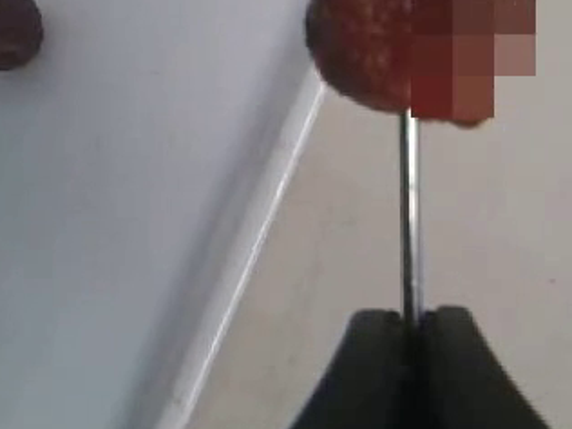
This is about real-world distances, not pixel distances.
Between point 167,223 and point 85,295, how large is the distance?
0.03 meters

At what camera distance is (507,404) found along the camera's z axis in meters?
0.09

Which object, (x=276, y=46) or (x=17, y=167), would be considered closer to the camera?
(x=276, y=46)

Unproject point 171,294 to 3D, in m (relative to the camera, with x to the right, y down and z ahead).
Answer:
(-0.029, 0.020, 0.241)

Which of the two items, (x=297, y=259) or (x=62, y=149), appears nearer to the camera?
(x=297, y=259)

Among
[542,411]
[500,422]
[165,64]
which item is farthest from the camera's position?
[165,64]

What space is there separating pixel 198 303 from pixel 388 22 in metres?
0.15

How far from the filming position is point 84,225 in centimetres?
25.5

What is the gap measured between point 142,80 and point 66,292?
6.1 cm

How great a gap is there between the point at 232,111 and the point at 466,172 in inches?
2.63

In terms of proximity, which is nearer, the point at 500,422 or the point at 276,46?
the point at 500,422

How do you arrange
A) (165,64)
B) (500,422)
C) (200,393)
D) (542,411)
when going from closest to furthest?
(500,422)
(542,411)
(200,393)
(165,64)

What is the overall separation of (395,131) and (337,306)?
0.150 ft

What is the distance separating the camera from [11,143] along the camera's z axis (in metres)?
0.27

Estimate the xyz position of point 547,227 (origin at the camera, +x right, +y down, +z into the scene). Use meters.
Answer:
(0.060, 0.003, 0.203)

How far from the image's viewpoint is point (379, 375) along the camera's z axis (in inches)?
3.87

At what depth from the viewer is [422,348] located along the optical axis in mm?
105

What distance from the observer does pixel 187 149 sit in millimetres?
245

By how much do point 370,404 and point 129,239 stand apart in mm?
164

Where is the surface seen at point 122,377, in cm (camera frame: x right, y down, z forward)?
(-4.1, 4.1, 24.3)

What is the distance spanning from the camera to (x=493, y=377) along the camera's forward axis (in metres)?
0.10

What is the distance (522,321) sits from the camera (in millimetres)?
203

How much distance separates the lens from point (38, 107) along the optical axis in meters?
0.27
